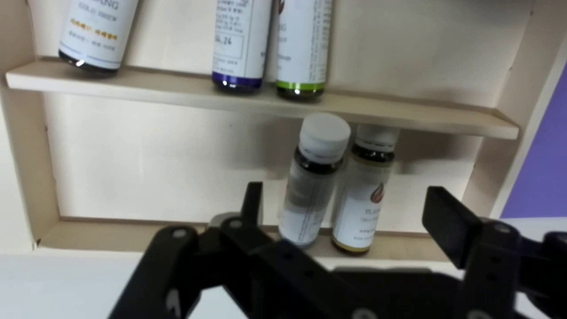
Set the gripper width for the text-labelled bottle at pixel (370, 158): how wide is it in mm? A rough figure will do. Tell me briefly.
Best guess: 23 millimetres.
